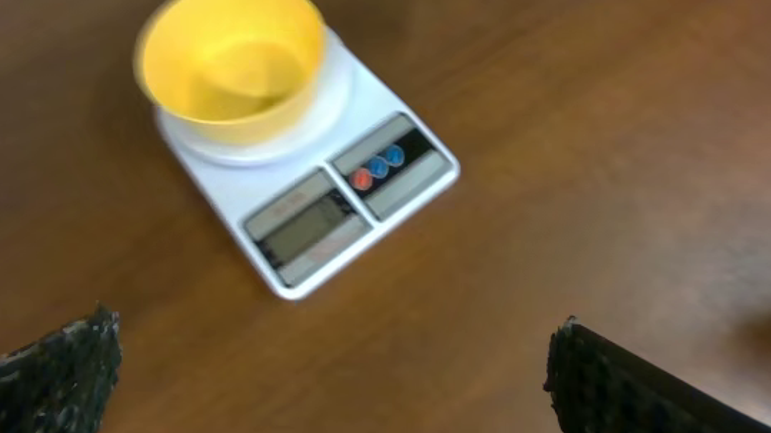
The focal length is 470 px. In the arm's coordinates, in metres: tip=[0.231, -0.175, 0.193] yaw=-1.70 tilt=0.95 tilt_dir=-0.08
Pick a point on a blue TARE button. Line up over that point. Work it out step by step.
Blue TARE button: pixel (392, 153)
Spot straight below the gripper: (361, 400)
Offset right in the picture ≈ 0.024 m
Offset up in the picture ≈ 0.156 m
Picture right, in the arm's axes = (cos(yaw), sin(yaw)) = (cos(-1.70), sin(-1.70)) = (-0.129, -0.992)
Picture up, in the arm's axes = (-sin(yaw), cos(yaw)) = (0.992, -0.129)
Move = offset right × picture right + offset up × picture up = 0.024 × (-0.129, -0.992) + 0.156 × (0.992, -0.129) = (0.152, -0.044) m
New position = tip + move = (0.231, -0.175) + (0.152, -0.044) = (0.383, -0.219) m
Distance to move = √(0.152² + (-0.044)²) = 0.158 m
Already lined up (within 0.02 m)? 0.158 ≥ 0.02, so no
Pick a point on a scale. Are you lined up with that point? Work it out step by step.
Scale: pixel (313, 192)
Spot straight below the gripper: (361, 400)
Offset right in the picture ≈ -0.030 m
Offset up in the picture ≈ 0.127 m
Picture right, in the arm's axes = (cos(yaw), sin(yaw)) = (cos(-1.70), sin(-1.70)) = (-0.129, -0.992)
Picture up, in the arm's axes = (-sin(yaw), cos(yaw)) = (0.992, -0.129)
Move = offset right × picture right + offset up × picture up = -0.030 × (-0.129, -0.992) + 0.127 × (0.992, -0.129) = (0.130, 0.013) m
New position = tip + move = (0.231, -0.175) + (0.130, 0.013) = (0.361, -0.162) m
Distance to move = √(0.130² + 0.013²) = 0.131 m
Lined up (within 0.02 m)? 0.131 ≥ 0.02, so no
